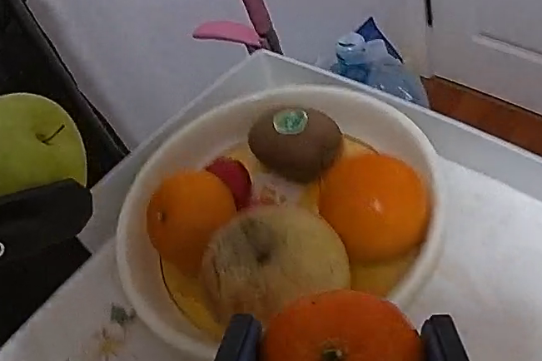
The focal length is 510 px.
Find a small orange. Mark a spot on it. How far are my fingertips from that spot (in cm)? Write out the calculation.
Where the fingertips would meet: pixel (341, 341), depth ~ 12.9 cm
Small orange: pixel (375, 199), depth ~ 25.5 cm
Ahead = object depth - fingertip depth = 25.5 - 12.9 = 12.6 cm
Right of the fingertips ~ 1.8 cm
Down from the fingertips ~ -3.8 cm
Total distance = sqrt(ahead**2 + right**2 + down**2) = sqrt(12.6**2 + 1.8**2 + (-3.8)**2) = 13.3 cm
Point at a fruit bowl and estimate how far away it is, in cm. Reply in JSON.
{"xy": [375, 124], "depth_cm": 32.8}
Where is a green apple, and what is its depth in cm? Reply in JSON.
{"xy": [18, 142], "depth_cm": 14.0}
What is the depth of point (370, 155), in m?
0.270
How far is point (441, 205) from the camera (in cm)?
26.8
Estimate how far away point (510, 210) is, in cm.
29.4
